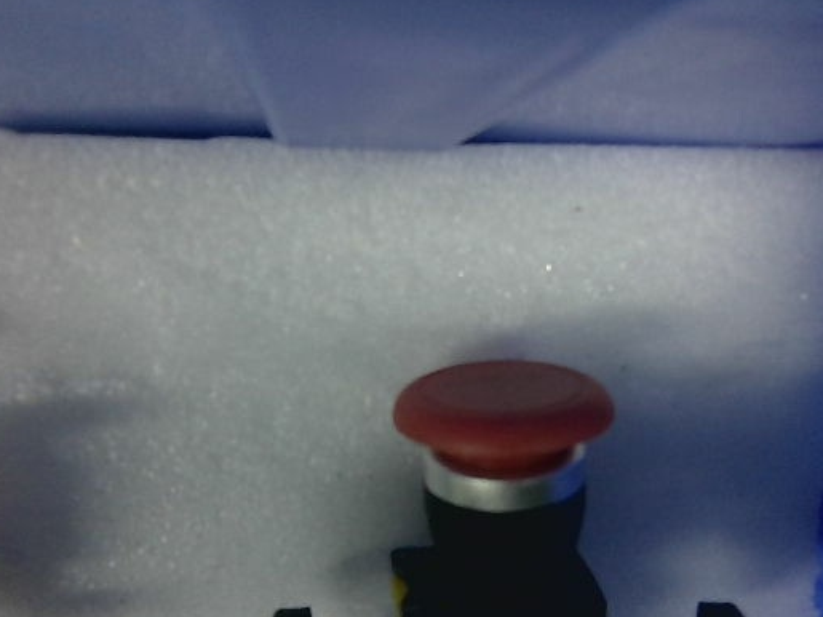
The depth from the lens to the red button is 13.0 centimetres.
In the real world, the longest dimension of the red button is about 4.0 centimetres.
